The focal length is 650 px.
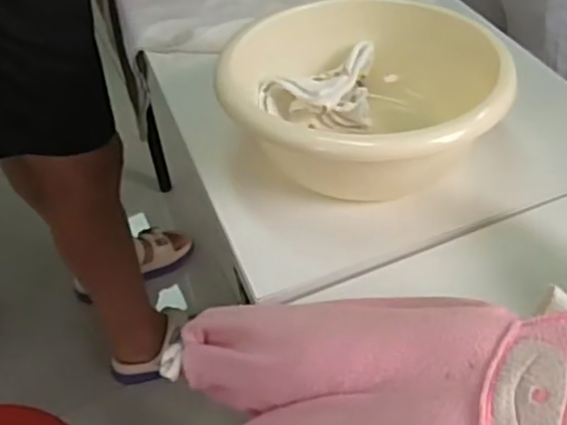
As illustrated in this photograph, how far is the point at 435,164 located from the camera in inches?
21.49

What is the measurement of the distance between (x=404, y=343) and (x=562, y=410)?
3.69 inches

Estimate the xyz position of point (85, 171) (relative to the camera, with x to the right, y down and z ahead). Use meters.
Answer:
(-0.296, -0.064, 1.043)

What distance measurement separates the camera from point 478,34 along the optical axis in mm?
544

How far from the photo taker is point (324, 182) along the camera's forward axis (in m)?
0.563

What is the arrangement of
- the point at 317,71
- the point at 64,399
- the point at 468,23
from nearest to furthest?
the point at 468,23 < the point at 317,71 < the point at 64,399

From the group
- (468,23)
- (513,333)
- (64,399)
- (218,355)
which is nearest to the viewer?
(513,333)

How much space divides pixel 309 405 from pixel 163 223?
48.01 inches

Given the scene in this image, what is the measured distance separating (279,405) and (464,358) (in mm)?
123

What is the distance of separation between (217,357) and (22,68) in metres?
0.601

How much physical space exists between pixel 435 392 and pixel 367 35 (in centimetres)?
40.9

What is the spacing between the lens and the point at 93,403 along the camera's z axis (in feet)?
4.315

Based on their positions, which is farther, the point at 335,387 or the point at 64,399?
the point at 64,399

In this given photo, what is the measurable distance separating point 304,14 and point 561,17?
71.3 centimetres

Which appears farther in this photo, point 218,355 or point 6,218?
point 6,218

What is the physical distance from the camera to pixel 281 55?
0.613 metres

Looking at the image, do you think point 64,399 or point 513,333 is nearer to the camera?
point 513,333

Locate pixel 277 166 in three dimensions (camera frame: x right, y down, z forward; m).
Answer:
(-0.003, -0.040, 0.562)

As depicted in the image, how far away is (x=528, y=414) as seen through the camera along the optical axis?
31.1 centimetres

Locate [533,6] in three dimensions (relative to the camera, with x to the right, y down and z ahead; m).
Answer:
(0.449, -0.371, 1.099)

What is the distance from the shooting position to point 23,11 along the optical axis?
2.706 feet

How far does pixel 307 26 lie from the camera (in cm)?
61.2

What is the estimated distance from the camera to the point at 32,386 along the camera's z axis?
1348 mm
